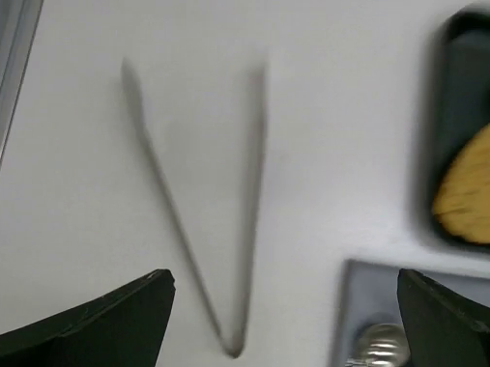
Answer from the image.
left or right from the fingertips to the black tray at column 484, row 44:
Right.
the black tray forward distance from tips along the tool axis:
0.317 metres.
